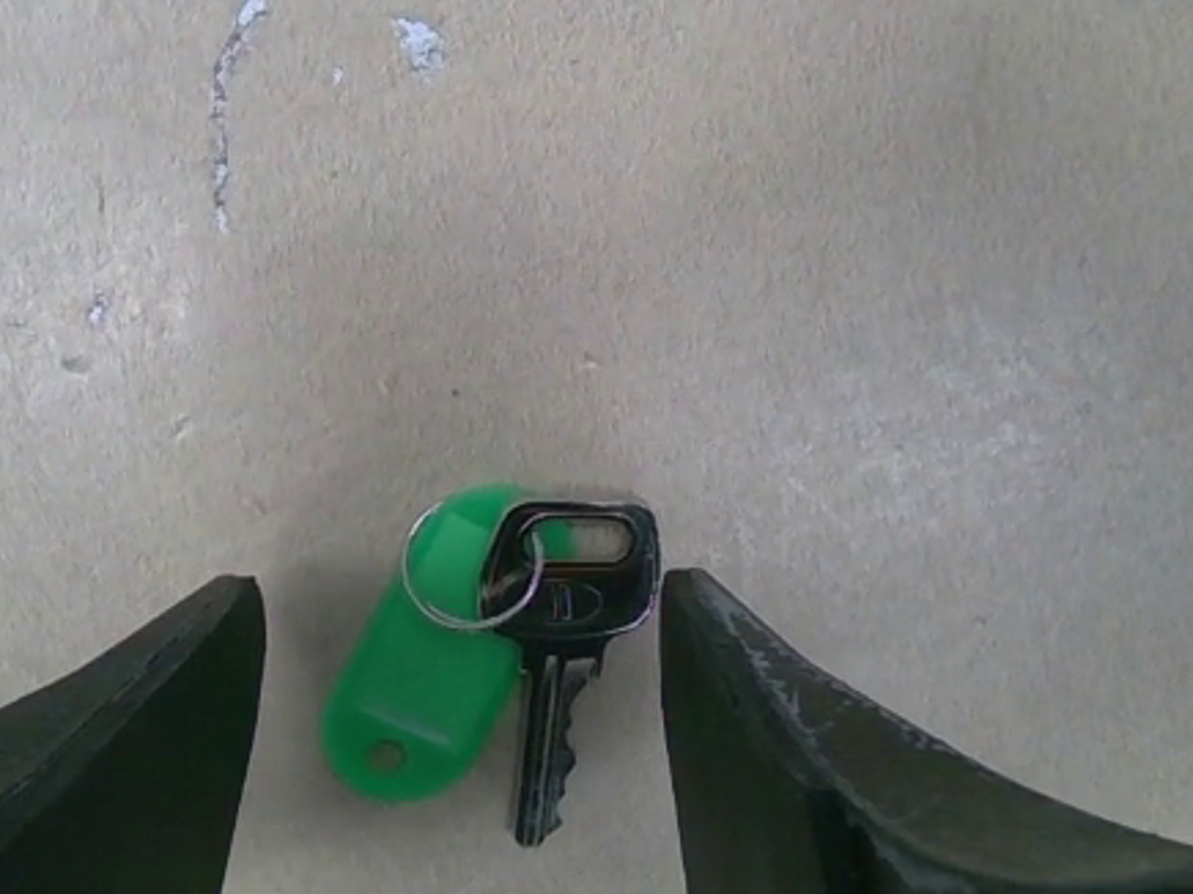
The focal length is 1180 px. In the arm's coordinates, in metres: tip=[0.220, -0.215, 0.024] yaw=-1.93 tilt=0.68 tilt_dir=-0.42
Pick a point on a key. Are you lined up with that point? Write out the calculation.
Key: pixel (591, 604)
Where the gripper would land if it went straight down: (463, 577)
Error right in the image ≈ 0.017 m
Error up in the image ≈ -0.004 m
Image right, in the arm's axes = (cos(yaw), sin(yaw)) = (cos(-1.93), sin(-1.93)) = (-0.352, -0.936)
Image up, in the arm's axes = (-sin(yaw), cos(yaw)) = (0.936, -0.352)
Move = error right × image right + error up × image up = 0.017 × (-0.352, -0.936) + (-0.004) × (0.936, -0.352) = (-0.010, -0.015) m
Target = tip + move = (0.220, -0.215) + (-0.010, -0.015) = (0.210, -0.230) m
Length of the move = √((-0.010)² + (-0.015)²) = 0.018 m
Lined up (within 0.02 m)? 0.018 < 0.02, so yes
